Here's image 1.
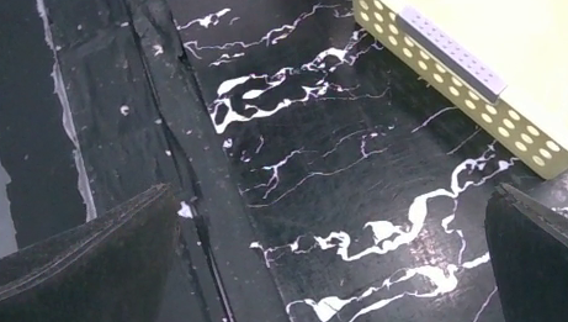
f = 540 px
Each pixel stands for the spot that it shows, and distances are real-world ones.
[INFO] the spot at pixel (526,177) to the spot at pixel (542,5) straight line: 14.5 centimetres.
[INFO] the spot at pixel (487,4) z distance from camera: 40.4 centimetres.
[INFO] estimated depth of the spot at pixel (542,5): 39.8 centimetres.
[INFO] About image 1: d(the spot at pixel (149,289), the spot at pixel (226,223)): 24.8 centimetres.
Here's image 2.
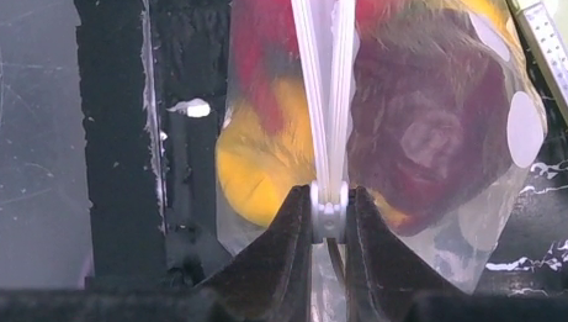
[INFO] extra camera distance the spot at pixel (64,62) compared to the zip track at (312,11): 26.9 centimetres.
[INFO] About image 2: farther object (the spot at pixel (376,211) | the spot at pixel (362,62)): The spot at pixel (362,62).
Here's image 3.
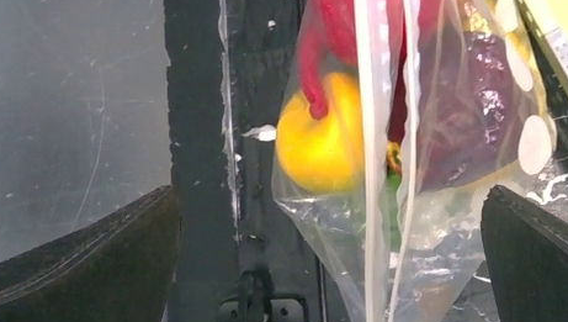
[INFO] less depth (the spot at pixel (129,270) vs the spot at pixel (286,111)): The spot at pixel (129,270).
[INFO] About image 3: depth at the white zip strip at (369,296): 22.2 centimetres.
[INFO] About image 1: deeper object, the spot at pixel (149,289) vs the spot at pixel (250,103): The spot at pixel (250,103).
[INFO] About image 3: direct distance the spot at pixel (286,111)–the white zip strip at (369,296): 13.3 centimetres.
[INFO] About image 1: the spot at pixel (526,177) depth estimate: 35.8 centimetres.
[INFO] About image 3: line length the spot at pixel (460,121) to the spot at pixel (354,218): 8.1 centimetres.
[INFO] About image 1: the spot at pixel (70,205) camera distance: 39.4 centimetres.
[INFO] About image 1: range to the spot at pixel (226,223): 37.9 centimetres.
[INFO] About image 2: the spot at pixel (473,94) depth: 18.1 centimetres.
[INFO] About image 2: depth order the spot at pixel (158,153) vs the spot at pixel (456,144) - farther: The spot at pixel (158,153).
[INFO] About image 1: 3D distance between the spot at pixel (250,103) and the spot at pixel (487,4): 20.3 centimetres.
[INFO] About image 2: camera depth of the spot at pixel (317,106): 12.7 centimetres.
